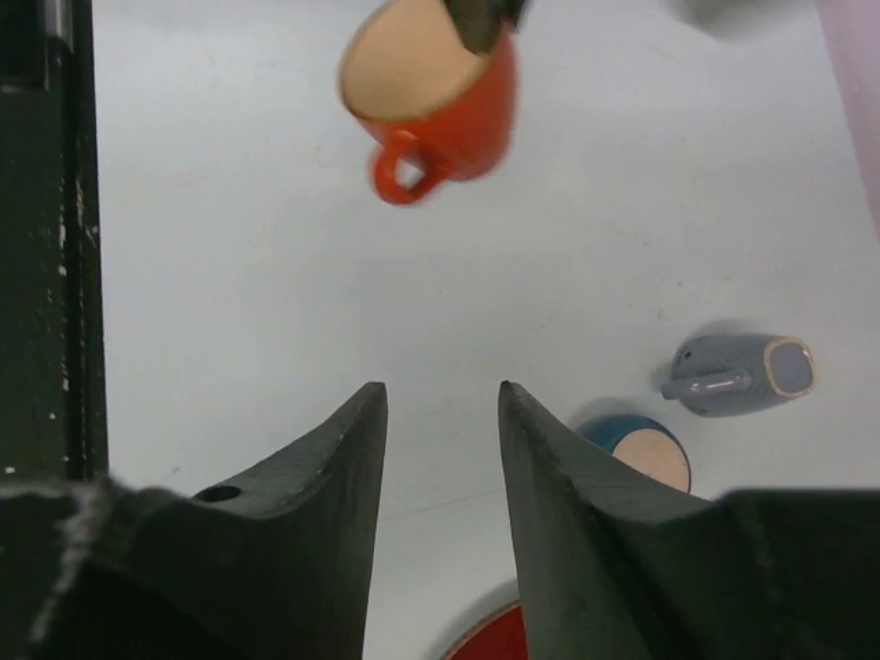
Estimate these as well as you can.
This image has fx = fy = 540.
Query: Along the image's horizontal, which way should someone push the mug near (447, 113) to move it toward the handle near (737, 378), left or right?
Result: right
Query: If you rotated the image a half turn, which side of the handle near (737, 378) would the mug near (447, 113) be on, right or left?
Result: right
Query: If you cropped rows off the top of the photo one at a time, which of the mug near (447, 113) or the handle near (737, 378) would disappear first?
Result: the mug
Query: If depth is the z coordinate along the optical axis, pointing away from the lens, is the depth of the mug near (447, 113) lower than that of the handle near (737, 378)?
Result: yes
